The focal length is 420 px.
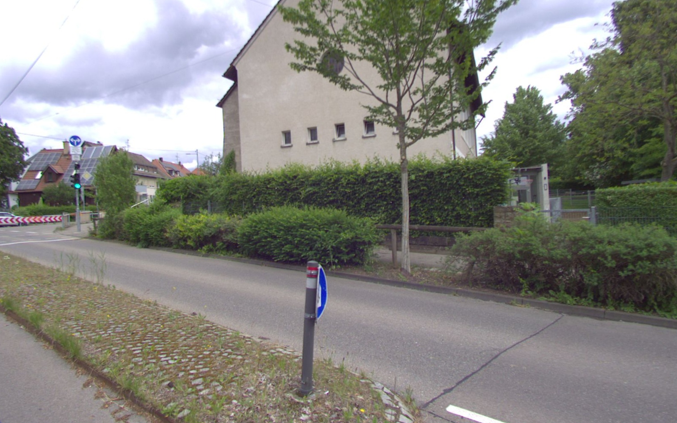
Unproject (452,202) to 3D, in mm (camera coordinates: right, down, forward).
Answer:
(2970, -224, 11361)

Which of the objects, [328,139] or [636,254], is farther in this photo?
[328,139]

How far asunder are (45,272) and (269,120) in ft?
55.0

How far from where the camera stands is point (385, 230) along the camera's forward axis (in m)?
9.16

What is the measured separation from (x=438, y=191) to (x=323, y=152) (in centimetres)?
1233

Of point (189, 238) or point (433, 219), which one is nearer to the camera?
point (433, 219)

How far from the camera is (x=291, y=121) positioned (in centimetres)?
2375

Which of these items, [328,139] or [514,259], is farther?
[328,139]

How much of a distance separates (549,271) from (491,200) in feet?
14.4

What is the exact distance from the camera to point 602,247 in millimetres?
5826

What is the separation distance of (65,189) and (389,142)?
42488 mm

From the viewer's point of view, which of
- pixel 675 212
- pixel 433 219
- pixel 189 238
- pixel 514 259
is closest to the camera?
pixel 514 259

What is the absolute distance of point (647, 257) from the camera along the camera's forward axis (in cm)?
561

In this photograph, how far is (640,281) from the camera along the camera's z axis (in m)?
5.79

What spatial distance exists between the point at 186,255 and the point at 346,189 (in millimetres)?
5344

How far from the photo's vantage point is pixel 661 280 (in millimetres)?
5567

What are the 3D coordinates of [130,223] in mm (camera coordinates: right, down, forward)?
(-7636, 442, 15135)

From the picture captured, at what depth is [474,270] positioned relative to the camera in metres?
8.51

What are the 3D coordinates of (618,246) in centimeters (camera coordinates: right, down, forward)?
(357, 43, 569)

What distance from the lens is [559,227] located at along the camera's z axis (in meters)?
6.85

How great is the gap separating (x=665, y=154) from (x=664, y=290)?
26.1 metres

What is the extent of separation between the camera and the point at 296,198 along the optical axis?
15.0 metres

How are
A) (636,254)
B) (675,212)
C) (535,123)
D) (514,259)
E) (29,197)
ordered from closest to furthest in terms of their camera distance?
(636,254) → (514,259) → (675,212) → (535,123) → (29,197)
